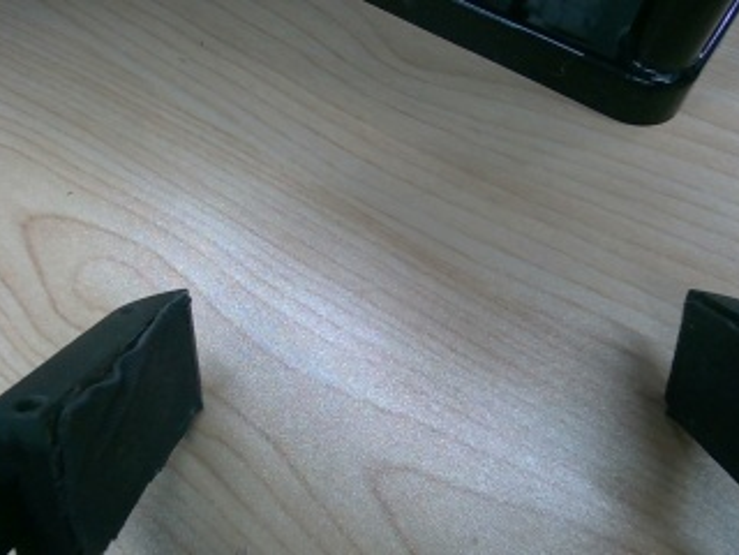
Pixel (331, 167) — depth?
4.8 inches
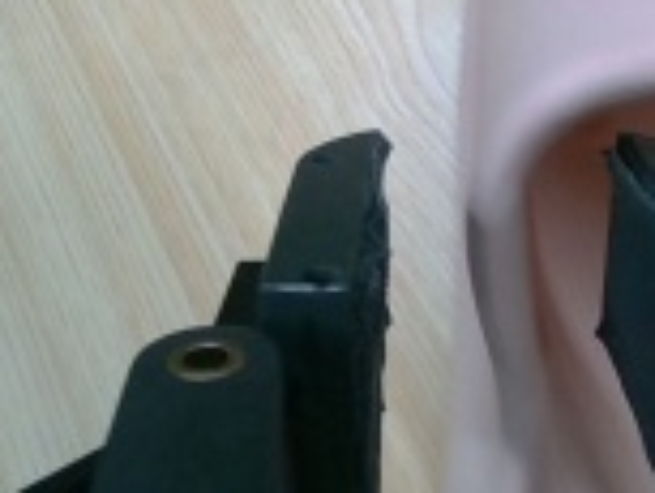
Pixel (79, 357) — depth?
7.1 inches
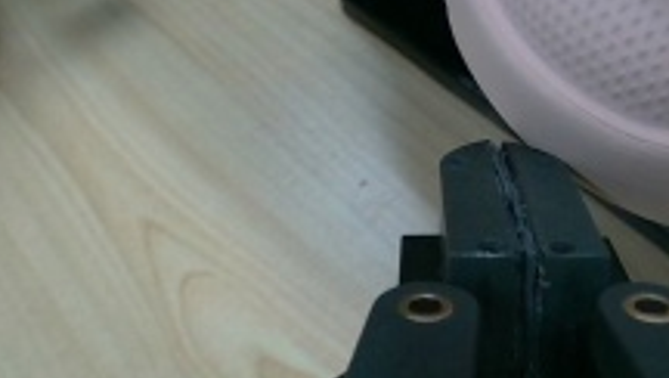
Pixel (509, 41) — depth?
3.8 inches
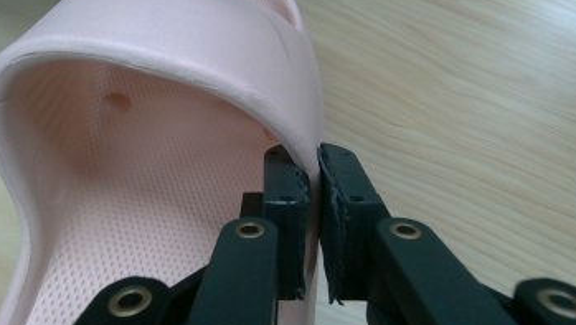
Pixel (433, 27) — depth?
10.8 inches
